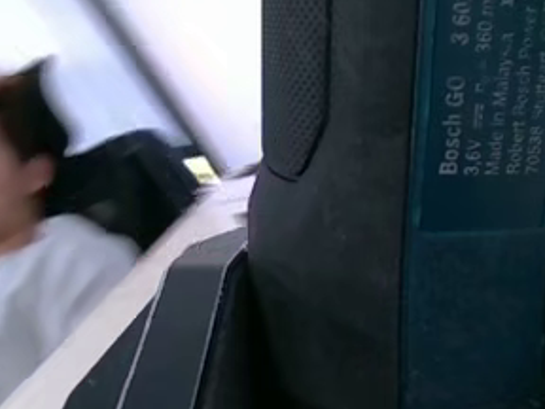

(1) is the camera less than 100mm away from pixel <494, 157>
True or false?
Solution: True.
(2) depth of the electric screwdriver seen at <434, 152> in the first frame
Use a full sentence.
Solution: The distance from the camera to the electric screwdriver seen at <434, 152> in the first frame comes out to 63mm.
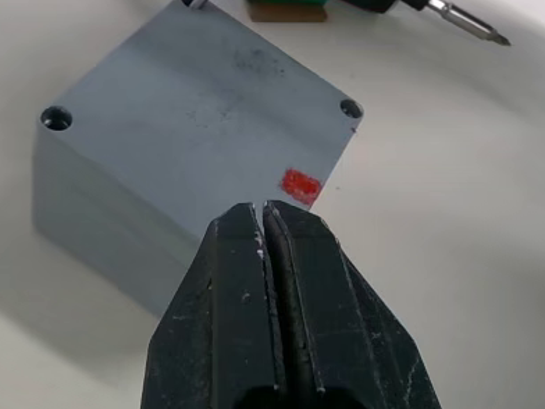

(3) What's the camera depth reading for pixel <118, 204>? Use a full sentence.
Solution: By my estimate, pixel <118, 204> is 140mm from the camera.
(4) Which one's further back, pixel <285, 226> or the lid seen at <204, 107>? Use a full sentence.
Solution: Depth comparison of pixel <285, 226> and the lid seen at <204, 107>: the farther is the lid seen at <204, 107>.
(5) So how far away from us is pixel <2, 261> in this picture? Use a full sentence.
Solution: In camera coordinates, pixel <2, 261> has a depth of 157mm.
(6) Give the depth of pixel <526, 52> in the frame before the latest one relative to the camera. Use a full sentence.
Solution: Pixel <526, 52> in the frame before the latest one is at a depth of 61mm.
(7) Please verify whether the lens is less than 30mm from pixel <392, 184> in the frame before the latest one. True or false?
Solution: False.
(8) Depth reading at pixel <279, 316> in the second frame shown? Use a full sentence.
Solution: The distance from the camera to pixel <279, 316> in the second frame shown is 71mm.
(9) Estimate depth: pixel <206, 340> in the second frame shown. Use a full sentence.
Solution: The range from the camera to pixel <206, 340> in the second frame shown is 63mm.
